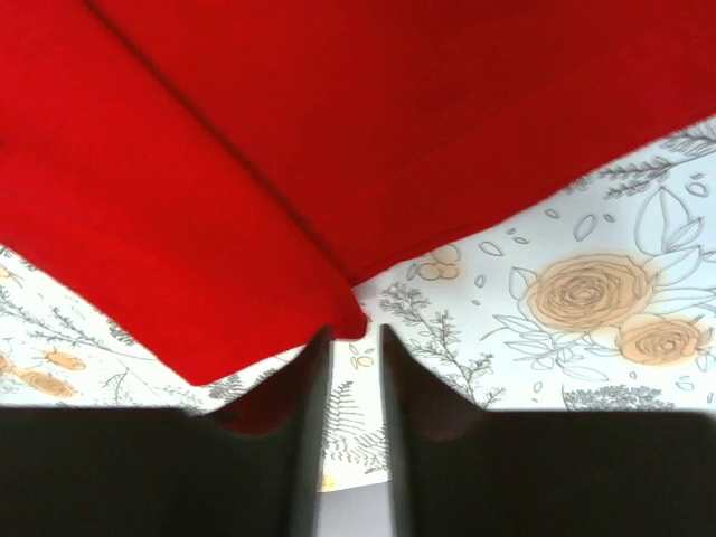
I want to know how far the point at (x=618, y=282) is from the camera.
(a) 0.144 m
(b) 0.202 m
a

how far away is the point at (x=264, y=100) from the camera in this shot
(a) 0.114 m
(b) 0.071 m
a

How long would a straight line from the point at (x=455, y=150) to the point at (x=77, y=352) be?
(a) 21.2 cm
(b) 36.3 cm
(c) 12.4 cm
a

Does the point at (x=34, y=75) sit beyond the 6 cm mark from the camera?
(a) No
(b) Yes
b

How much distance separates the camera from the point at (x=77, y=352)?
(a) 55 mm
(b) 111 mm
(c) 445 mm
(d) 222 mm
d

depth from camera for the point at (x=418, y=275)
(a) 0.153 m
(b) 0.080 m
a

